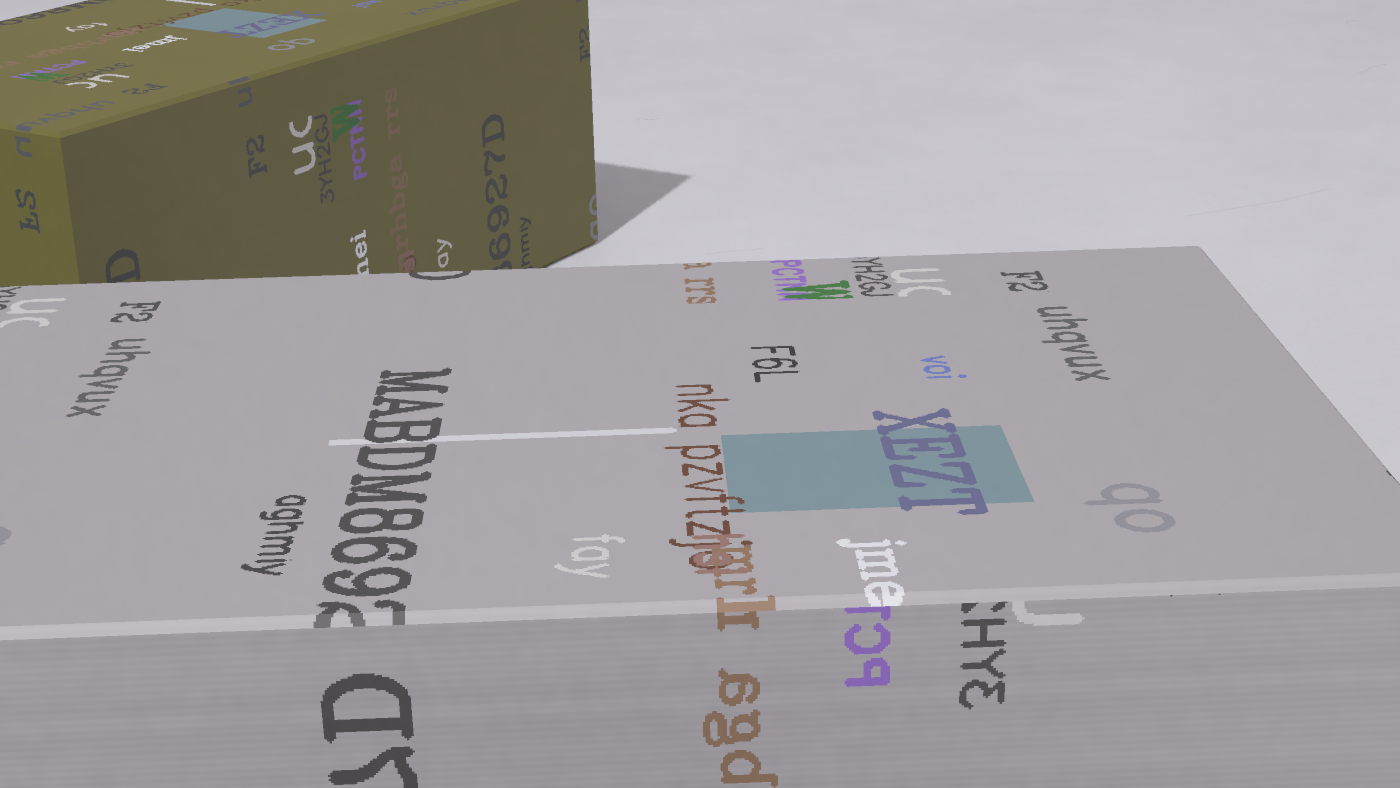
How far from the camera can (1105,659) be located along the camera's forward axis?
0.572 feet

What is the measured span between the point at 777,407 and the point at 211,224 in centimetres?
18.9

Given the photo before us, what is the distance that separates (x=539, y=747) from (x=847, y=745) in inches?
0.98

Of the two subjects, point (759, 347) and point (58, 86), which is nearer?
point (759, 347)

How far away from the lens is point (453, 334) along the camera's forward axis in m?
0.232

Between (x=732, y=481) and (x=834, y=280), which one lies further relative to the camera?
(x=834, y=280)

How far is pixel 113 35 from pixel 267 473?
235 millimetres

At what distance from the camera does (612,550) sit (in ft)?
0.593

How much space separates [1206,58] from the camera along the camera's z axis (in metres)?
0.629

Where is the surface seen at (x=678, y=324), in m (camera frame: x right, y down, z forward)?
(-0.002, -0.007, 0.233)

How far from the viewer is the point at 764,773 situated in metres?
0.177

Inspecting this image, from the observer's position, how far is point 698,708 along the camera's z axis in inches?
6.88

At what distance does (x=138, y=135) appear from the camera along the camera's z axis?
35.4 centimetres

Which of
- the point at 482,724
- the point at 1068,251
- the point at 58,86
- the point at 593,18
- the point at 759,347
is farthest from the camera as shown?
the point at 593,18

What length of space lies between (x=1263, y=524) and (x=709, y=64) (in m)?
0.469

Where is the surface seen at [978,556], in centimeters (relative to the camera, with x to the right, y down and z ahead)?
(2.3, 1.3, 17.8)

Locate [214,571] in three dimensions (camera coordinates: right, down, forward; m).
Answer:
(-0.040, 0.015, 0.179)

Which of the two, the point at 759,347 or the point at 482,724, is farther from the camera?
the point at 759,347

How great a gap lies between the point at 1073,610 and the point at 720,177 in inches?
14.10

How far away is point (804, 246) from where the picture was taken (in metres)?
0.470

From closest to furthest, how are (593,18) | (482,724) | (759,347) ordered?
(482,724)
(759,347)
(593,18)

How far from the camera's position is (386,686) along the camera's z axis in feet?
0.567

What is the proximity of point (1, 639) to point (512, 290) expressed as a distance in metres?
0.088
